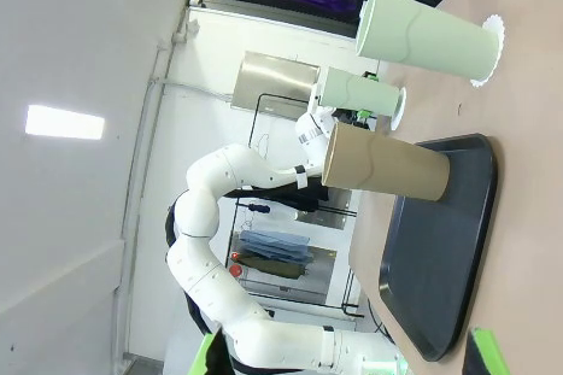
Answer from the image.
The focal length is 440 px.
Input: Would the tan cup near column 364, row 159 have a smaller row number than the pale green cup near column 404, row 31 in an image array where row 0 is the top?
[a] no [b] yes
Output: a
Input: Going from the top of the image toward the bottom, which do you get to later: the pale green cup near column 404, row 31 or the tan cup near column 364, row 159?
[a] the tan cup [b] the pale green cup
Output: a
Input: Say someone nudges the pale green cup near column 404, row 31 straight toward the middle of the picture. Would it slide left or right?
[a] right [b] left
Output: b
